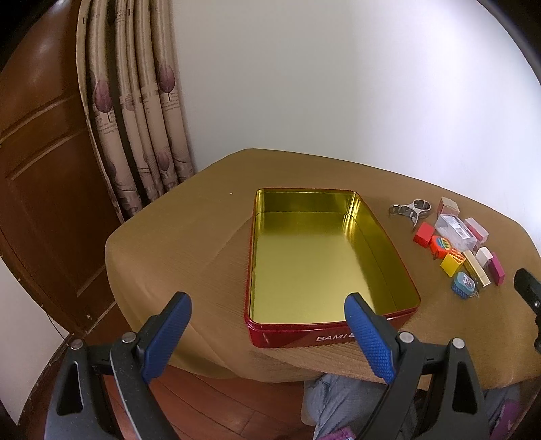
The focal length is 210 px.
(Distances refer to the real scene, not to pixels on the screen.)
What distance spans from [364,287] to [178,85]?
98.8cm

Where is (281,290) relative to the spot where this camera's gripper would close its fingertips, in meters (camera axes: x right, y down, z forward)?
(0.016, 0.029, 0.096)

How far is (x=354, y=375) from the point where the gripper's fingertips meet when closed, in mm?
128

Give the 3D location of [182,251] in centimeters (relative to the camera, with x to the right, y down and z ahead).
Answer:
(-12.5, 2.7, 29.0)

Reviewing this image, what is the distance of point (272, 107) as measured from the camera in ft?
2.02

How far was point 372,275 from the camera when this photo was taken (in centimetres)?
23.2

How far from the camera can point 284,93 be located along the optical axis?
0.57 metres

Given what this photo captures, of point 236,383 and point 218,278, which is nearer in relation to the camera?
point 218,278

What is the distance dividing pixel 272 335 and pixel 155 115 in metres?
0.88

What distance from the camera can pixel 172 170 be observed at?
2.717 feet

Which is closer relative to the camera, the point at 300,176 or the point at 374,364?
the point at 374,364

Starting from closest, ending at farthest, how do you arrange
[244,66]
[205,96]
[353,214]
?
[353,214], [244,66], [205,96]

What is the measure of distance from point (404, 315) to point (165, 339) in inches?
7.78

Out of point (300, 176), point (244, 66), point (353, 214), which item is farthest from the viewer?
point (244, 66)

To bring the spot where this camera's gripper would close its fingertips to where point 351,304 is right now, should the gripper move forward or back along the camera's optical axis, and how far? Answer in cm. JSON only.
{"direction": "back", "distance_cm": 3.2}

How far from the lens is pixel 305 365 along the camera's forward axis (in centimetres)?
16.9

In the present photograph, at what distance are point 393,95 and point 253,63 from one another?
1.501 feet

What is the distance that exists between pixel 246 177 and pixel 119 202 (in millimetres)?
565

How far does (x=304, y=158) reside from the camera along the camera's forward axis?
0.58 metres

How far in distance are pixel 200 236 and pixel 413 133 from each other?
0.63m

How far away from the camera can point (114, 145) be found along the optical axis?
55.7cm

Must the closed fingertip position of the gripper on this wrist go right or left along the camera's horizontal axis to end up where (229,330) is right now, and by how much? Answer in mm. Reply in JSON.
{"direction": "left", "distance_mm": 41}

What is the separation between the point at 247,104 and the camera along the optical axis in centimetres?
64.2

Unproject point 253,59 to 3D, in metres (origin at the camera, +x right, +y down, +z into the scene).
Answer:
(-0.049, -0.585, 0.525)

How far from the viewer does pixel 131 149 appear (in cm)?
63.8

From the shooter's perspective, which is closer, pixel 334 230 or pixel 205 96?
pixel 334 230

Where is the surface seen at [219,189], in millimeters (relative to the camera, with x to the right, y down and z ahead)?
(-104, -94, 438)
